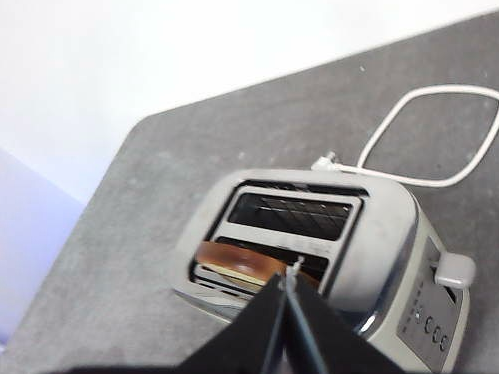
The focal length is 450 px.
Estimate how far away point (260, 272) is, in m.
0.360
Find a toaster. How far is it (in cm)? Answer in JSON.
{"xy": [387, 246], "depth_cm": 33.3}
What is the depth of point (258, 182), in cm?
44.5
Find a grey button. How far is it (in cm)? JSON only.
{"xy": [454, 271], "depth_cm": 34.7}
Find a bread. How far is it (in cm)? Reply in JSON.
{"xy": [236, 260], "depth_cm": 36.9}
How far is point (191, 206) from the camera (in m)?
0.801
